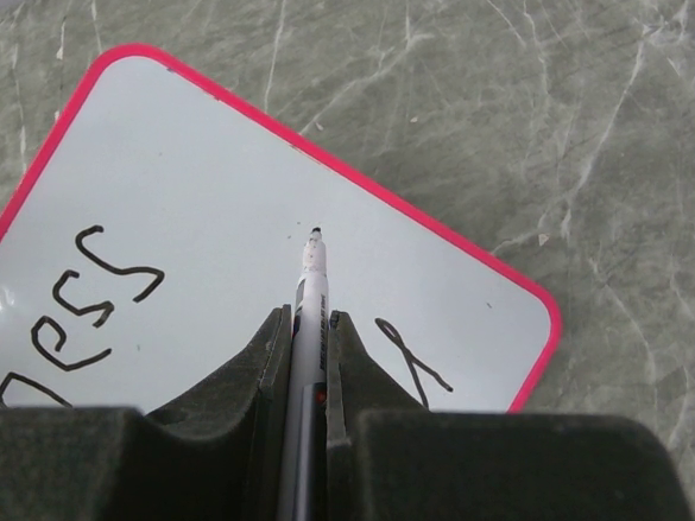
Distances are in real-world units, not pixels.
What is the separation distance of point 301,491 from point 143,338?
0.627 ft

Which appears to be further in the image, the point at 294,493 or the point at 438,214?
the point at 438,214

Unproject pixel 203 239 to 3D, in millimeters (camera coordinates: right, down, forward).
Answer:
(-72, -11, 256)

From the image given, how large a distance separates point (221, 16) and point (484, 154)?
0.285 metres

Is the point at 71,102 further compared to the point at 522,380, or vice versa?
the point at 522,380

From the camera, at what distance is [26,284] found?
0.777 feet

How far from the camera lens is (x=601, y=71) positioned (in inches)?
14.99

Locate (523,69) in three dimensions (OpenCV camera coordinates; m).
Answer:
(0.134, -0.146, 0.395)

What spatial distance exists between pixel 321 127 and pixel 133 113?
0.649 ft

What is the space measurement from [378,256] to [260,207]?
0.068 m

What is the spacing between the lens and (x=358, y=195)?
0.900ft

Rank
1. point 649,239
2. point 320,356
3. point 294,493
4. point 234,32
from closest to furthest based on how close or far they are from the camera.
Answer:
point 294,493, point 320,356, point 649,239, point 234,32

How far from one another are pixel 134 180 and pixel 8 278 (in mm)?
73

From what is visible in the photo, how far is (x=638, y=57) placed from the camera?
1.238 feet

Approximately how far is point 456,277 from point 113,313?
0.594 ft

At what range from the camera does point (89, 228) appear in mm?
243

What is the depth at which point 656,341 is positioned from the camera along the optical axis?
12.74 inches

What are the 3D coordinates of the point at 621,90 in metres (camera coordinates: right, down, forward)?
(0.197, -0.123, 0.374)

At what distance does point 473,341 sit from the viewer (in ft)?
0.962

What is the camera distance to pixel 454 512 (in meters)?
0.031

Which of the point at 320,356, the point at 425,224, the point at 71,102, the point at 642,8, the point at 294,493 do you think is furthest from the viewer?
the point at 642,8

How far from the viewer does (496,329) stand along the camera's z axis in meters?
0.297

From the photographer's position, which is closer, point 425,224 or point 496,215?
point 425,224
